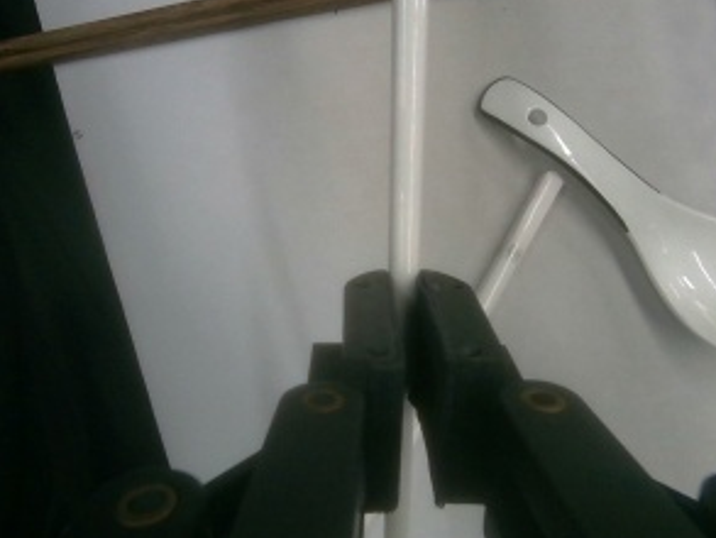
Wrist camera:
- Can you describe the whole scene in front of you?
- My dark gripper jaws are over a pale surface, closed around a thin white stick. Another white stick and a glossy white spoon with a dark edge lie to the right. A brown, wood-like strip crosses the top left, and there is a dark area along the left side.
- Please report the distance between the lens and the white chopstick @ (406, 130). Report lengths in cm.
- The camera is 9.5 cm from the white chopstick @ (406, 130).
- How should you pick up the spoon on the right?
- Grip it gently by its handle and keep it steady, since it looks smooth and may be breakable.
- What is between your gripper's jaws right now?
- A thin white stick.
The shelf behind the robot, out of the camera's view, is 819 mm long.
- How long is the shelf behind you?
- The shelf behind me is 819 mm long.
